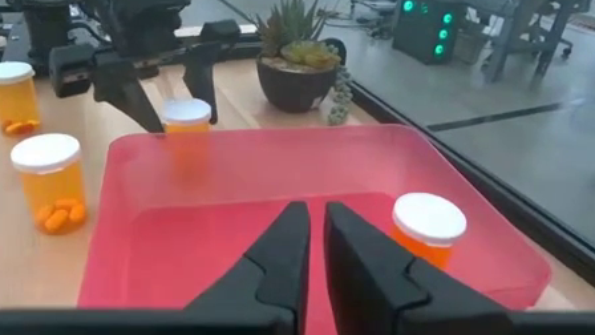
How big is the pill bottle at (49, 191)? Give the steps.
Real span: about 7.6 cm
Endpoints: (43, 134), (54, 234)
Span in the image = sqrt((54 - 43)^2 + (234 - 134)^2) = 101 px
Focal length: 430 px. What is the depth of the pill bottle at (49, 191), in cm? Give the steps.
Depth = focal length * real span / span in the image = 430 * 7.6 / 101 = 32.4 cm
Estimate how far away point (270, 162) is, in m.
0.369
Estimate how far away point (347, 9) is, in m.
4.222
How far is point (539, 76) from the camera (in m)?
3.451
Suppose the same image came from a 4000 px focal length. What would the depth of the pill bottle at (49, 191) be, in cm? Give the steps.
Depth = focal length * real span / span in the image = 4000 * 7.6 / 101 = 301.0 cm
